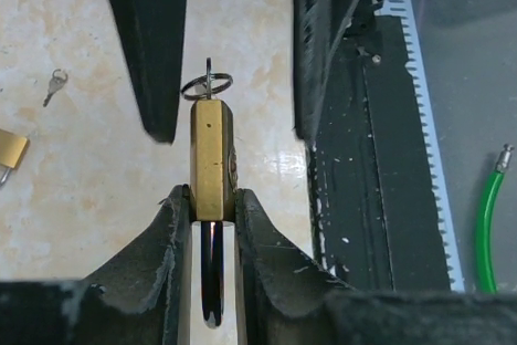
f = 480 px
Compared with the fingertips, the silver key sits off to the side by 0.159 m to the left.
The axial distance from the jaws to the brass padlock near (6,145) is 0.202 m.
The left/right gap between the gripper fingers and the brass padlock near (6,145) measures 0.195 m to the left.
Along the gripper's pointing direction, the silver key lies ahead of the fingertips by 0.280 m.
